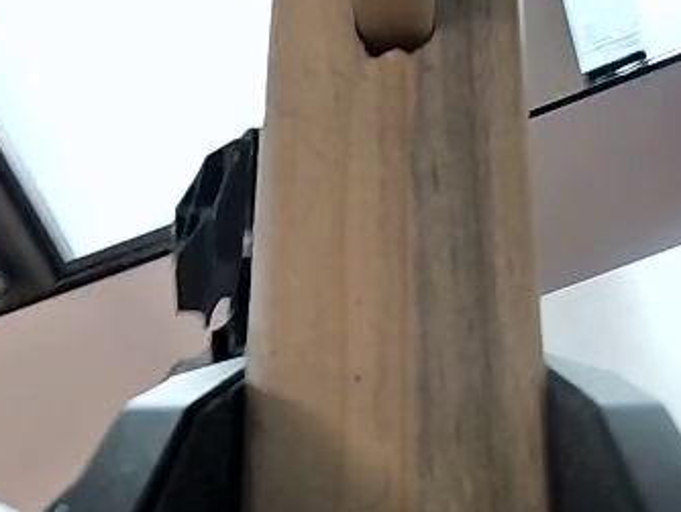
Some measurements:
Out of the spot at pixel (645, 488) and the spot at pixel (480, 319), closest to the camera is the spot at pixel (645, 488).
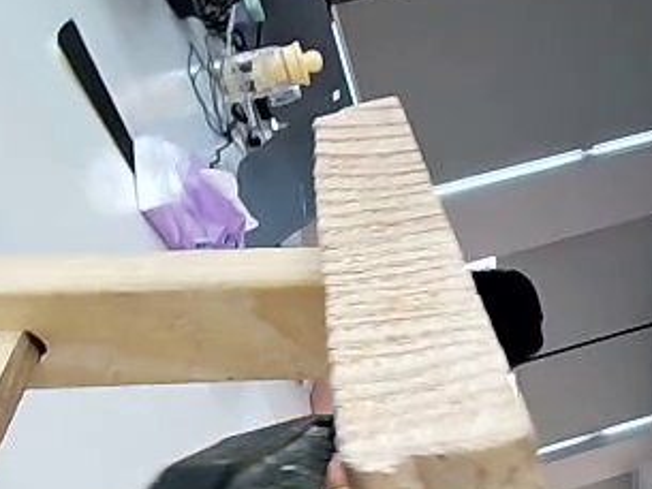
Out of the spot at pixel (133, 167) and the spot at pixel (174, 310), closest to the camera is the spot at pixel (174, 310).
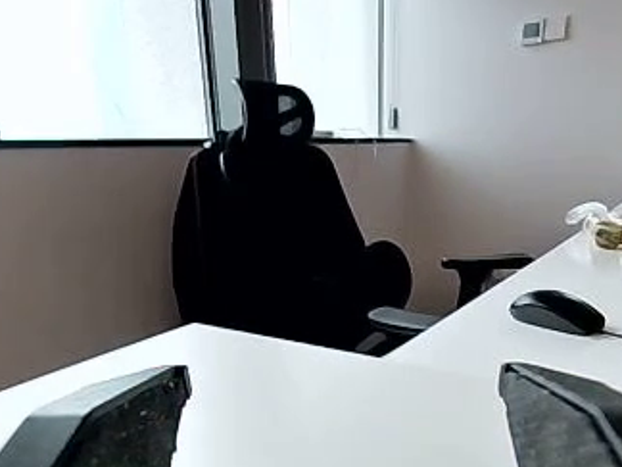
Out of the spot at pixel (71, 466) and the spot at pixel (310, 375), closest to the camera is the spot at pixel (71, 466).
